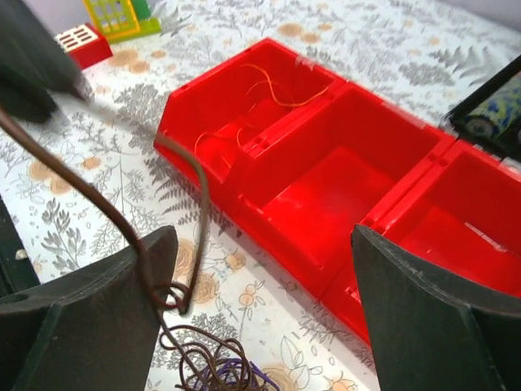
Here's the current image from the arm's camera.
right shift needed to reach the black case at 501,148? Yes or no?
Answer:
yes
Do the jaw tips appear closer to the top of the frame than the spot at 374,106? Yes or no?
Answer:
no
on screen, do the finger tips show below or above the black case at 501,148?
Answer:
below
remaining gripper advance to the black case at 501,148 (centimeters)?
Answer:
17.8 cm
